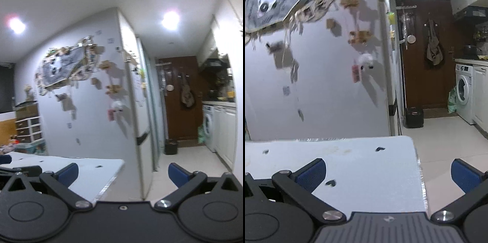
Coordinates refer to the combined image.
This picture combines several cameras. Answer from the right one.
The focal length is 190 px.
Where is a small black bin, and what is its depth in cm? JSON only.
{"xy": [414, 117], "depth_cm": 265.7}
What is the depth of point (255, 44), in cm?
104.3
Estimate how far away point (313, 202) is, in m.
0.069
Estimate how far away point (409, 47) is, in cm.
303.5
